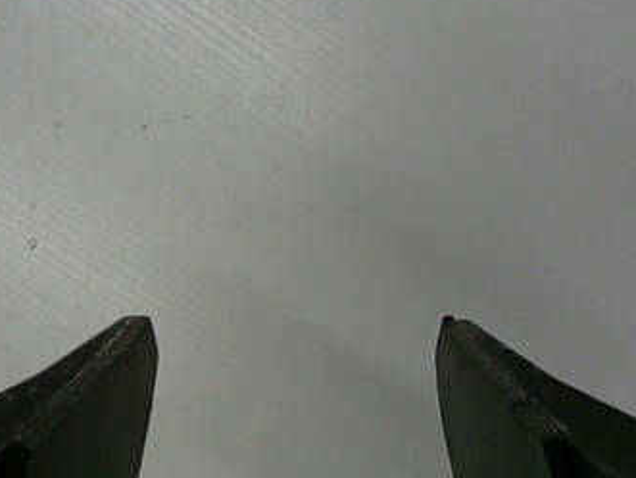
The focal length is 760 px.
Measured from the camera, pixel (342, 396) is 32.3 cm away.
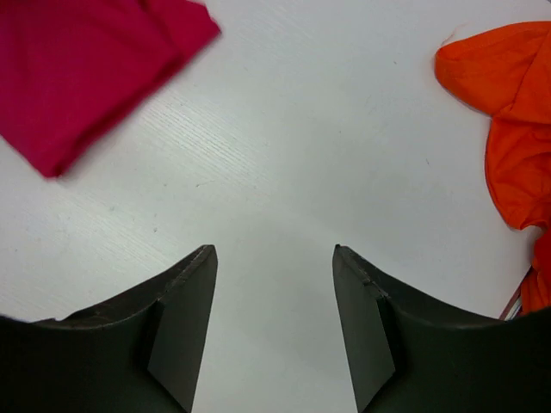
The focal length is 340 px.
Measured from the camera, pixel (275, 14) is 37.8 cm away.
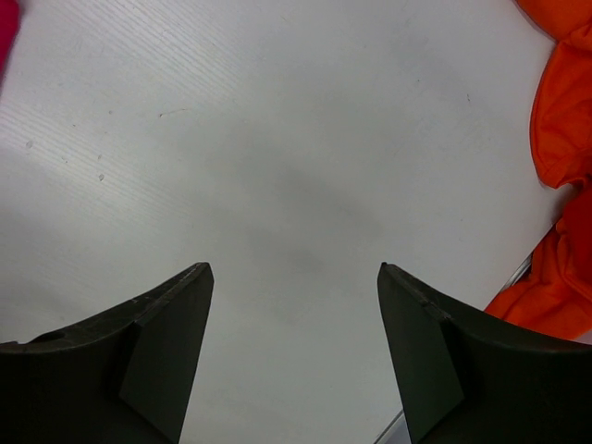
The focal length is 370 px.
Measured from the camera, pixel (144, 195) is 29.3 cm away.
